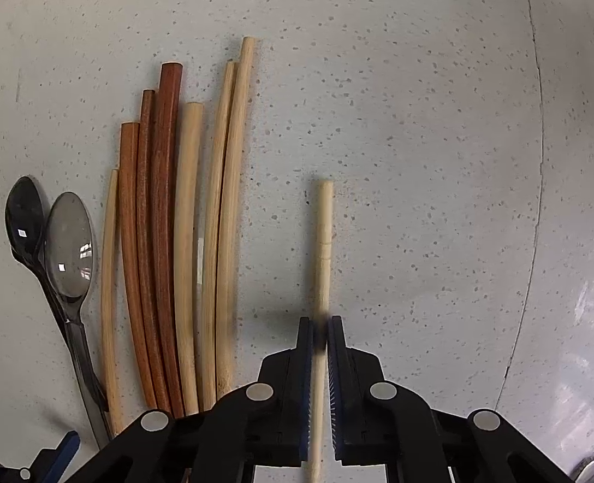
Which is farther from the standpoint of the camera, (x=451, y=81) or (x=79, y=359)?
(x=79, y=359)

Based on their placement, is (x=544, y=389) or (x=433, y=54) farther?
(x=544, y=389)

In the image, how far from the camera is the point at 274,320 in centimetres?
13.0

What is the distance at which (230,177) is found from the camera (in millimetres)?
116

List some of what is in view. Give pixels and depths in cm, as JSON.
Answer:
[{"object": "thin pale chopstick", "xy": [323, 251], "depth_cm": 12.3}]

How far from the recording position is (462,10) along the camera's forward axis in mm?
101

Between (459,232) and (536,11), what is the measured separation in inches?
4.52

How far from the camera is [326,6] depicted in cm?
10.6

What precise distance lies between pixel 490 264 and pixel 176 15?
0.166m

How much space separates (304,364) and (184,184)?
75 millimetres

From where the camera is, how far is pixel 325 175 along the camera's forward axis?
0.118m

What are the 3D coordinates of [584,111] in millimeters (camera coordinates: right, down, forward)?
(132, -62, 104)

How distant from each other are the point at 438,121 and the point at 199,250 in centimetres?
10.3

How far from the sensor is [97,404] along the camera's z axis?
14.1 cm

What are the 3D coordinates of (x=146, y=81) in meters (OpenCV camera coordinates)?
(-0.062, -0.065, 0.115)

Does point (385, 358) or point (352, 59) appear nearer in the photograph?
point (352, 59)

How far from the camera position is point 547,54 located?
0.330ft

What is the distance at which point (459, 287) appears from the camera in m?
0.123
